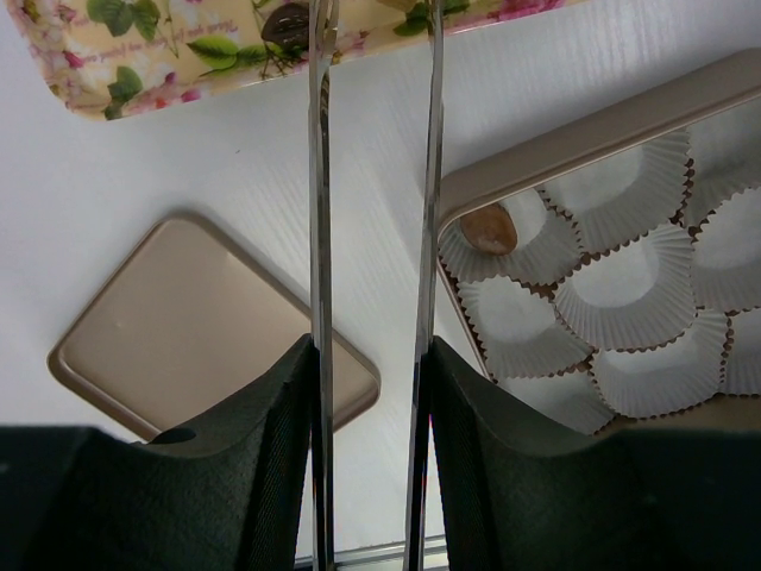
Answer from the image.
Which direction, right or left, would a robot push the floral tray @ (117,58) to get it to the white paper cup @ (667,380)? Right
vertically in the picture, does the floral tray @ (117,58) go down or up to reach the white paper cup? Down
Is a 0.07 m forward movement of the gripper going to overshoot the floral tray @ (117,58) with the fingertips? No
